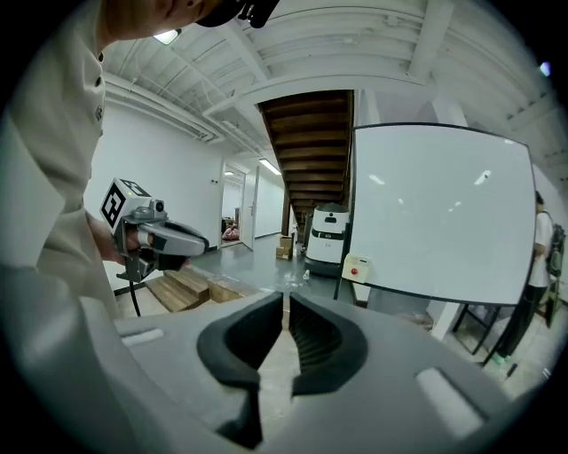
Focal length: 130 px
Camera-to-pixel (328, 270) range? Roughly is fine. Approximately 1.8 metres.
Not the pixel distance, the real one: how far is pixel (328, 270) from pixel (208, 292)? Roughly is fine. Roughly 1.6 metres.
please estimate depth for pixel (206, 197)
Roughly is fine. Approximately 2.4 metres.
Q: distance between pixel (185, 176) and pixel (312, 199)? Roughly is fine. About 2.7 metres, straight-line.
